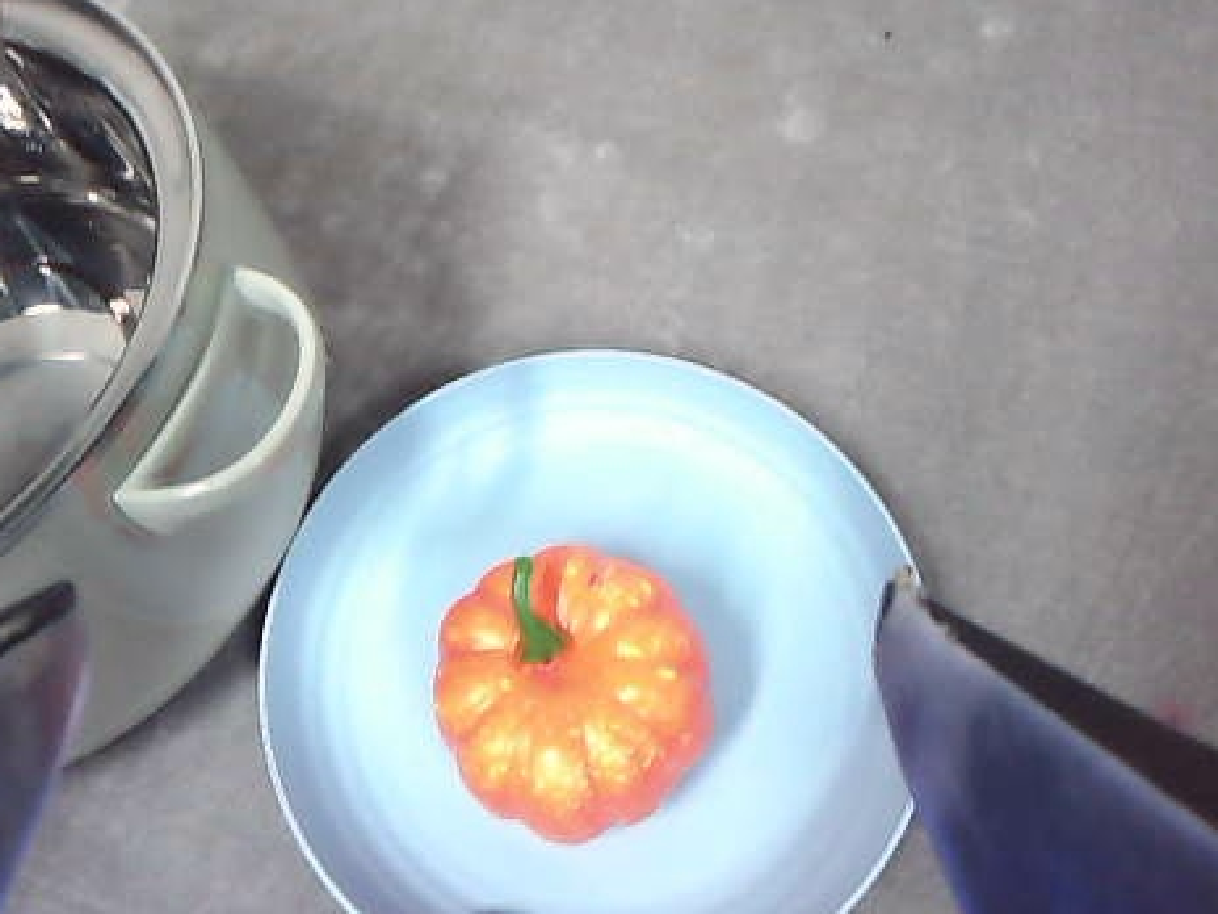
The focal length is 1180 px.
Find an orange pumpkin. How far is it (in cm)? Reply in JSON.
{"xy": [570, 689], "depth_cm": 31.4}
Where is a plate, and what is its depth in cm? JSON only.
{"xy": [647, 455], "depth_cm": 39.6}
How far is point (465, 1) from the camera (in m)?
0.516
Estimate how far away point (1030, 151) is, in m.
0.435
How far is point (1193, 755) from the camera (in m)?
0.091
